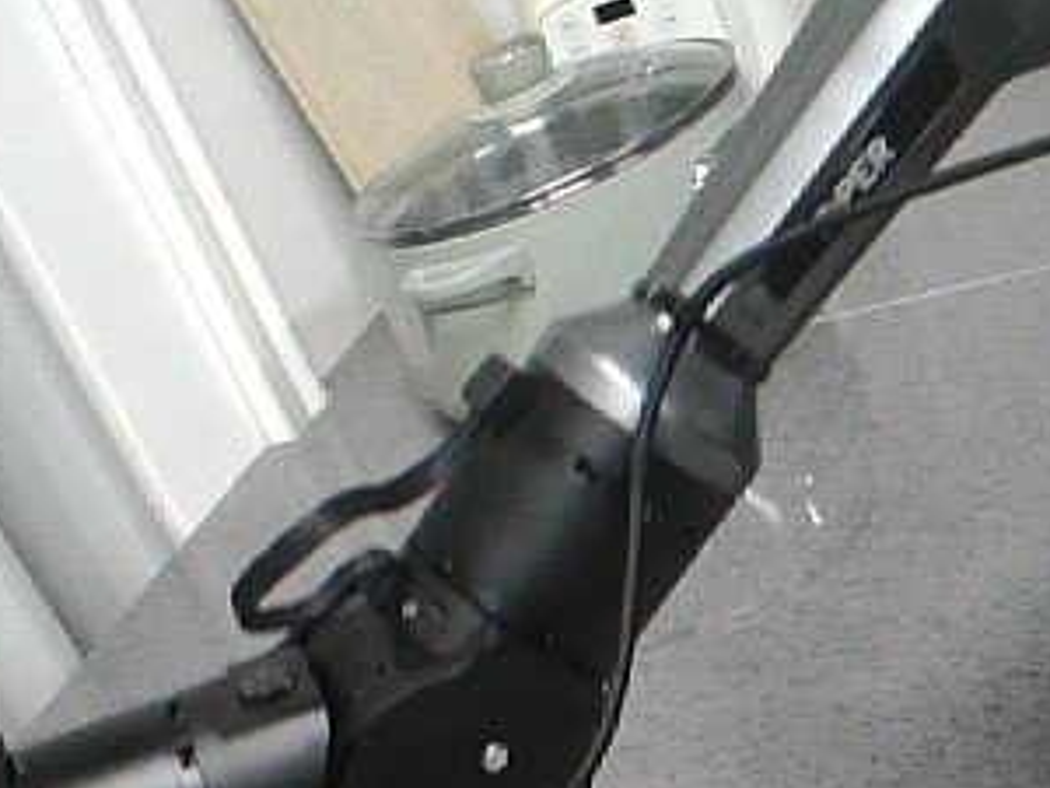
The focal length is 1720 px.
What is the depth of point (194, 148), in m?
1.105
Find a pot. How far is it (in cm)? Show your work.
Pixel: (526, 218)
Edges: (401, 348), (673, 42)
Apparent span = √((673 − 401)² + (348 − 42)²) = 409 px
True span ≈ 22.7 cm
Depth = focal length × true span / apparent span = 1720 × 22.7 / 409 = 95.5 cm
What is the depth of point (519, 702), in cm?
36.0
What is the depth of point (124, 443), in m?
1.050
